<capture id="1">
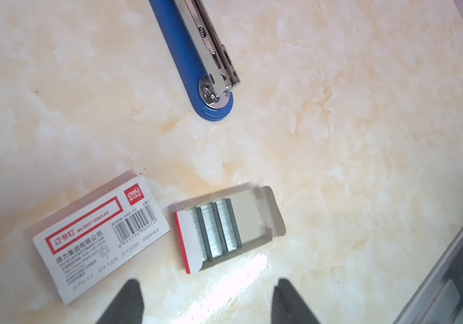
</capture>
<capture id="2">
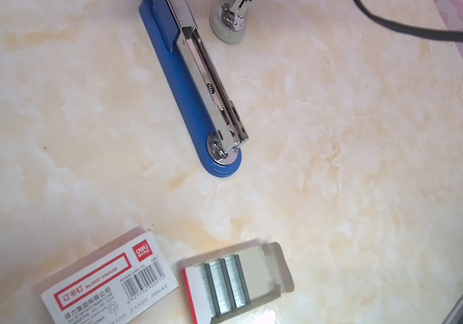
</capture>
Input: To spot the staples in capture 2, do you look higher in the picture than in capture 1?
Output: no
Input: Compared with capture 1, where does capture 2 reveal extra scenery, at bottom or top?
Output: top
